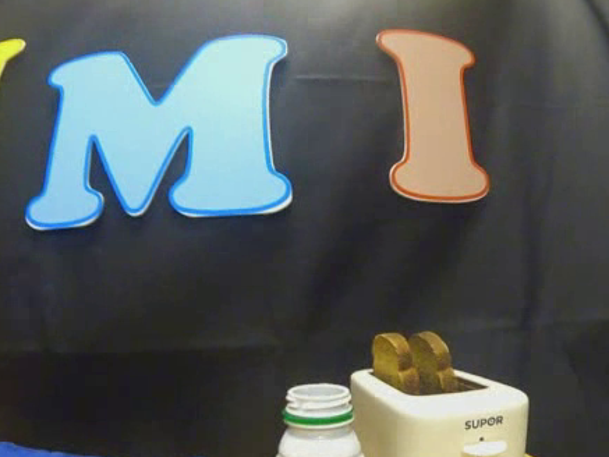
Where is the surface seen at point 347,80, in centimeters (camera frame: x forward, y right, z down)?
(57.8, 5.7, -23.3)

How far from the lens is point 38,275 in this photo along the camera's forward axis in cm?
49.1

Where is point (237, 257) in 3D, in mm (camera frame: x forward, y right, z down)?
(515, -78, 37)

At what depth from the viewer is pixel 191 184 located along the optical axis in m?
0.523

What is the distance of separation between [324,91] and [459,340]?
409 millimetres

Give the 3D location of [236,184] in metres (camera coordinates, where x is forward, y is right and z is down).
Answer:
(0.528, -0.081, -0.061)

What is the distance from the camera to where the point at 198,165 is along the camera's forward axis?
0.529 m

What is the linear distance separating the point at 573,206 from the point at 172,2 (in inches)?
27.36

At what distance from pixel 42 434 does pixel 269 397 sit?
0.326m

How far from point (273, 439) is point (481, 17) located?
0.801 meters

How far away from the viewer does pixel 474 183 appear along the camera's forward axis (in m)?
0.570

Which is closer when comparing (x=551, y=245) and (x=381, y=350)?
(x=381, y=350)

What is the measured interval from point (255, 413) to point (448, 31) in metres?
0.690

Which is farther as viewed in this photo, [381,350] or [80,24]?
[80,24]

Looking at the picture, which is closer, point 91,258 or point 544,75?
point 91,258

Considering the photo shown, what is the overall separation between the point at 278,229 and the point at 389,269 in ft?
0.480

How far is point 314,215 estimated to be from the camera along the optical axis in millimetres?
532

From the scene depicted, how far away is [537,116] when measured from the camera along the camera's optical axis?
59.8 cm

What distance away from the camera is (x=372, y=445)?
35.7 centimetres

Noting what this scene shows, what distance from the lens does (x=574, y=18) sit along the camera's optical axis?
2.110 ft

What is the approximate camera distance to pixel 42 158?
0.519 metres
